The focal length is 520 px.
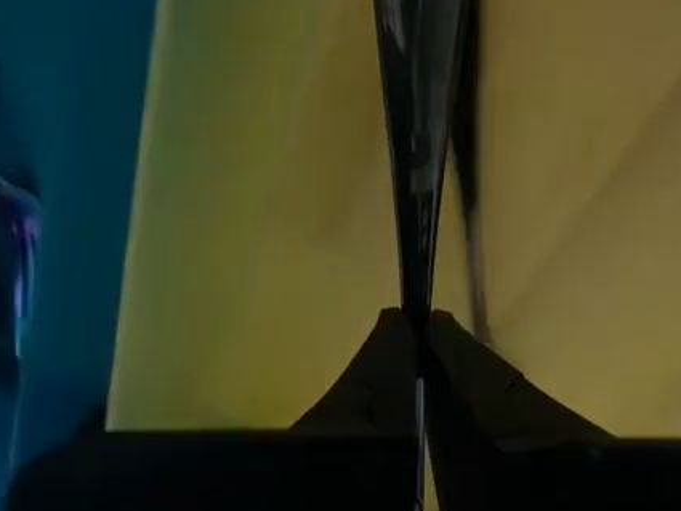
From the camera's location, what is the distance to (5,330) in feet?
0.784

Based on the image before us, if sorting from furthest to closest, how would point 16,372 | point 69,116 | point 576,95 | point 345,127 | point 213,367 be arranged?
point 16,372, point 213,367, point 69,116, point 345,127, point 576,95

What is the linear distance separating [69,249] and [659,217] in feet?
0.707

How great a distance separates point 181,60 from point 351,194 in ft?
0.230

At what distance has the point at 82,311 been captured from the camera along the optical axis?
22.4cm

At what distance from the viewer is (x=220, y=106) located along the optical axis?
17.4 centimetres

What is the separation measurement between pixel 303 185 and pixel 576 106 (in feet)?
0.295

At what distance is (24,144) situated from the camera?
7.83 inches

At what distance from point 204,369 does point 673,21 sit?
0.205 metres

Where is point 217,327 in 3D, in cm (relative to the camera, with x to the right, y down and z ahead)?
(-4.9, 2.9, 21.2)

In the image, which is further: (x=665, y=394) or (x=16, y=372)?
(x=16, y=372)

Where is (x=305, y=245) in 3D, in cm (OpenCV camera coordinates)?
(-1.2, -0.4, 18.8)

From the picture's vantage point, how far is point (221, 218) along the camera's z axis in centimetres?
19.1

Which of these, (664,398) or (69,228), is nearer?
(664,398)

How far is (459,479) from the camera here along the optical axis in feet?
0.246

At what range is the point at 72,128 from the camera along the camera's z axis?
0.628 feet

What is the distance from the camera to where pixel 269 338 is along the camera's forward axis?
0.684 feet
